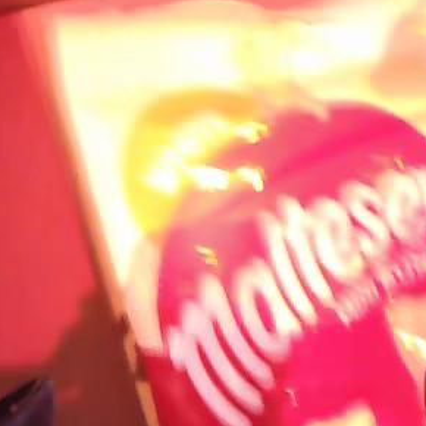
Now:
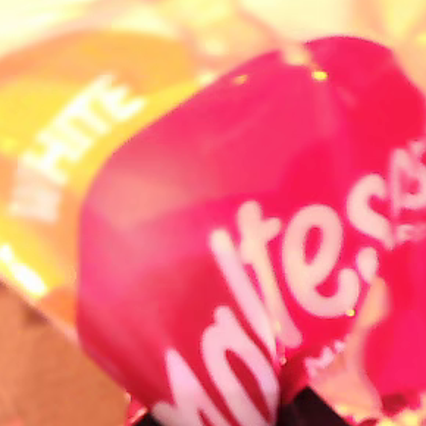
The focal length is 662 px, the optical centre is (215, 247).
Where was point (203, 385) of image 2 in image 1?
moved
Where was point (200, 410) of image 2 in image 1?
moved
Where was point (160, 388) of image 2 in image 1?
moved
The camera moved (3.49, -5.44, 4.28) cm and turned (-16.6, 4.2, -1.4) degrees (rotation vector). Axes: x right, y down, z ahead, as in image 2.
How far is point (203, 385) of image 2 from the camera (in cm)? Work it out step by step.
Same point in image 1: it moved, so can't triangulate
Depth by eye ~ 8.9 cm
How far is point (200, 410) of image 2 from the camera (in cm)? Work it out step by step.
Same point in image 1: it moved, so can't triangulate
Depth by eye ~ 8.9 cm
